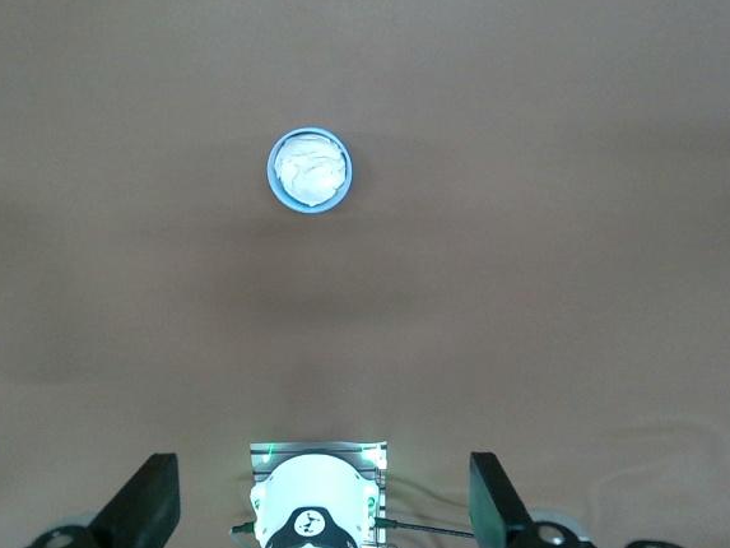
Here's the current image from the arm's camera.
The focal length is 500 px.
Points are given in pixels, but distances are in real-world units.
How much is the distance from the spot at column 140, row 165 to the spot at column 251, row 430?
From the spot at column 140, row 165 to the spot at column 251, row 430 it is 38.0 centimetres.

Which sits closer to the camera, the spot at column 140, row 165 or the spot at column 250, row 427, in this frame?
Weighing the spot at column 140, row 165 against the spot at column 250, row 427 for camera distance, the nearer is the spot at column 140, row 165.

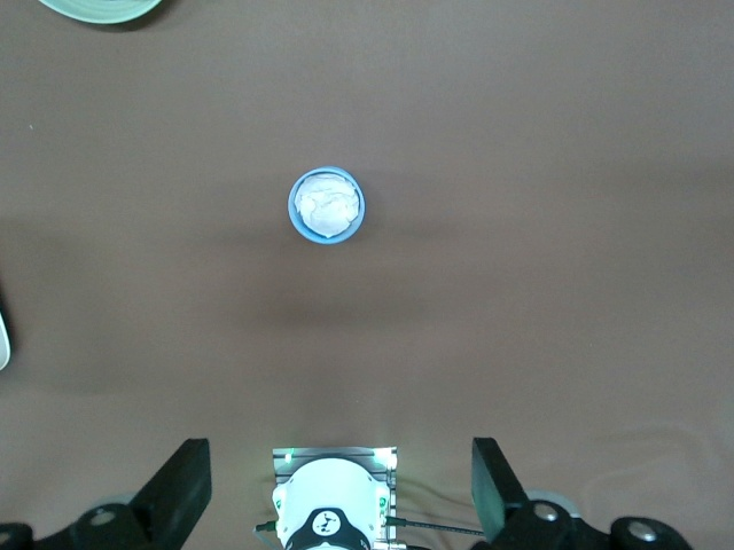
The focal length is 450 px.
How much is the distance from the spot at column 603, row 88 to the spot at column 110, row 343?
From the spot at column 603, row 88 to the spot at column 110, row 343 it is 72.2 centimetres.

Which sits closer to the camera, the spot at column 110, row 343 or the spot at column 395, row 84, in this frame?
Weighing the spot at column 110, row 343 against the spot at column 395, row 84 for camera distance, the nearer is the spot at column 395, row 84.

